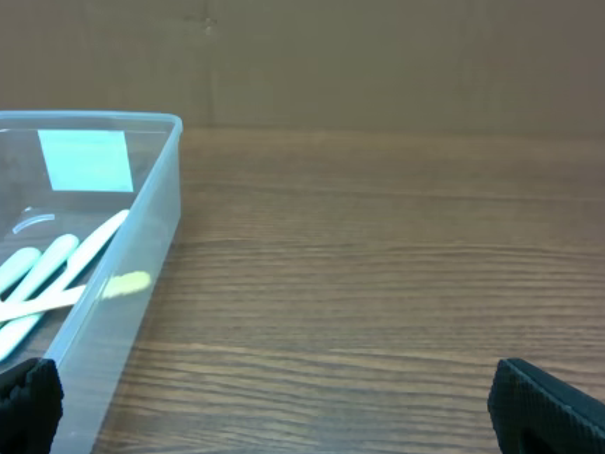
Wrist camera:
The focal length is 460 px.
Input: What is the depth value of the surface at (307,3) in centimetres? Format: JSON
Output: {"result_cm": 52.2}
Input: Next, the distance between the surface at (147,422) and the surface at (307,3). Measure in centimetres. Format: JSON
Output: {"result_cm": 46.5}
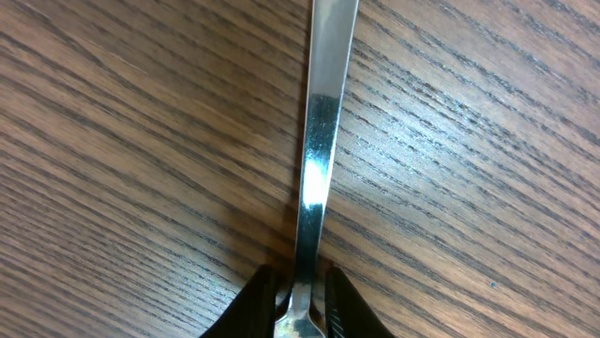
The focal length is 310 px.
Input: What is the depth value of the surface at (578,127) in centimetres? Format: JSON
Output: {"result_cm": 8.8}
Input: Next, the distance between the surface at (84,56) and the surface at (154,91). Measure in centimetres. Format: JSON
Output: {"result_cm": 2.1}
